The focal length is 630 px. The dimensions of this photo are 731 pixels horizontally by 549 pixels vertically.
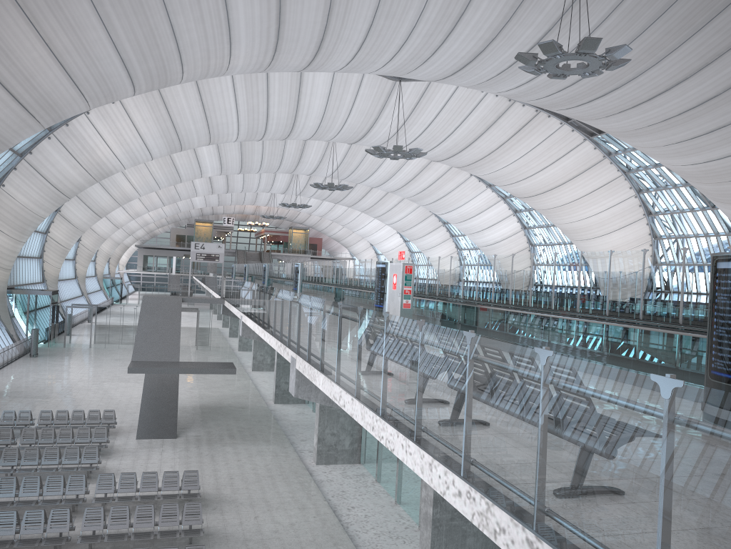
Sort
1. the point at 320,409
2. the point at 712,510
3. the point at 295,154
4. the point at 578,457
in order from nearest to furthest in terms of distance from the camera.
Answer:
the point at 712,510 → the point at 578,457 → the point at 320,409 → the point at 295,154

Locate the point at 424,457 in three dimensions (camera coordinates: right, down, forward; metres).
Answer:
(0.49, 1.53, 5.30)

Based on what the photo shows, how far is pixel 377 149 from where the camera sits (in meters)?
39.3

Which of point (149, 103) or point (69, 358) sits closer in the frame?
point (149, 103)

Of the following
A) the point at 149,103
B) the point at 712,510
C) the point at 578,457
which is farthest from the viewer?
the point at 149,103

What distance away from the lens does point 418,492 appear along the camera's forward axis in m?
16.8

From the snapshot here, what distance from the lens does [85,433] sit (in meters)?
21.2

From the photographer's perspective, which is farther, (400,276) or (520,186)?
(520,186)

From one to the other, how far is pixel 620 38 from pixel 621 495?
96.7ft

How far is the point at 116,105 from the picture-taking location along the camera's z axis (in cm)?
3784

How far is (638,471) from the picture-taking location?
9.38 feet

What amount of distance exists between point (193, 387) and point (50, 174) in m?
17.2

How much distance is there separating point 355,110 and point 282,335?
33.7 m

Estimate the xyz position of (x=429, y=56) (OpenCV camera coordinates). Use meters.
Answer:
(3.03, -10.30, 30.00)

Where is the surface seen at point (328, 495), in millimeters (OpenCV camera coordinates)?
(-1101, 6492, 18603)

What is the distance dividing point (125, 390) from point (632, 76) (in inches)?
1152

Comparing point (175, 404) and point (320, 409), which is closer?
point (320, 409)

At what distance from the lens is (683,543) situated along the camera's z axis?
2.59 m

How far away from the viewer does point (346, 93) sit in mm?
42078

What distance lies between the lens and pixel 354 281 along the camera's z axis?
31.1m

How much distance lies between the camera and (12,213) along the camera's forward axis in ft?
131

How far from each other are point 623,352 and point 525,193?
45.0 metres

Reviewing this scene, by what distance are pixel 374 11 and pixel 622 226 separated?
33491mm
